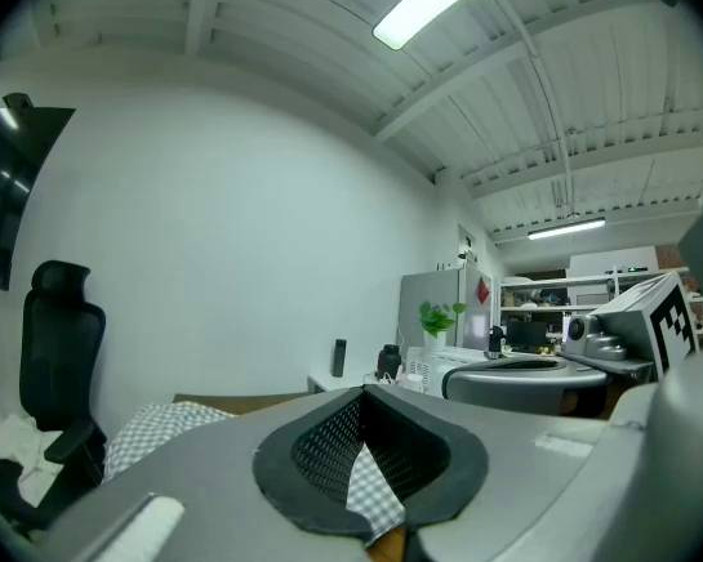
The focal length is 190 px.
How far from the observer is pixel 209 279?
2.654 feet

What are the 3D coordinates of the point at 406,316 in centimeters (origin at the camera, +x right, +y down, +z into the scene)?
(41.4, 26.5, 140.5)

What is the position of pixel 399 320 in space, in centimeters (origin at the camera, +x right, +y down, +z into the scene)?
(36.9, 30.5, 145.9)

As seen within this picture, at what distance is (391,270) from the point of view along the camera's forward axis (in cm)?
148.4

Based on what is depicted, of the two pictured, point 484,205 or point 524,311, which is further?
point 524,311

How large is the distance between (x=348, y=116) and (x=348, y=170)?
595 millimetres

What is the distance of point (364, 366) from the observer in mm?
1279

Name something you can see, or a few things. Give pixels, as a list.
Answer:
- cloth [374, 493]

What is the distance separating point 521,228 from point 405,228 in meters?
2.84

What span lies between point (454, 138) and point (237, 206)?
199.2cm

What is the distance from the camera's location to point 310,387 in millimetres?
1013

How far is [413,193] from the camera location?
173.8cm

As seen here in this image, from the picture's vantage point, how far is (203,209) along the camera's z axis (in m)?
0.80

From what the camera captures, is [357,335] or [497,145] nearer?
[357,335]

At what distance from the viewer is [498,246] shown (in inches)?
134.03

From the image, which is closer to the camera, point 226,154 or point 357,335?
point 226,154

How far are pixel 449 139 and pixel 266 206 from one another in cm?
183.6

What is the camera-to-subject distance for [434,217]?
190.5cm
